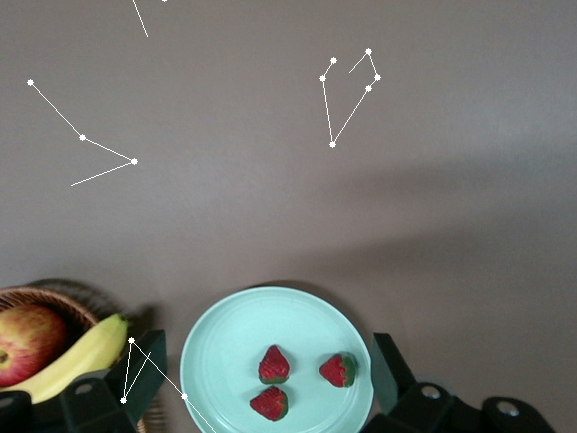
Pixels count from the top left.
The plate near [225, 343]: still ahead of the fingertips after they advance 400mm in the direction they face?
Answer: no
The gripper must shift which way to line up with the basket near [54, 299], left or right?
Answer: Left, judging by the image.
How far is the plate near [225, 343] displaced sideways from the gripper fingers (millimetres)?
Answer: It's 60mm left.
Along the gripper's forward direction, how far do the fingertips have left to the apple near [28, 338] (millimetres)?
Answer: Close to 155mm.
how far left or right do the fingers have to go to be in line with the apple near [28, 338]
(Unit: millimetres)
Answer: Something like 236mm left.
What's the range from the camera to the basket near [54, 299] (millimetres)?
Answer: 359mm.
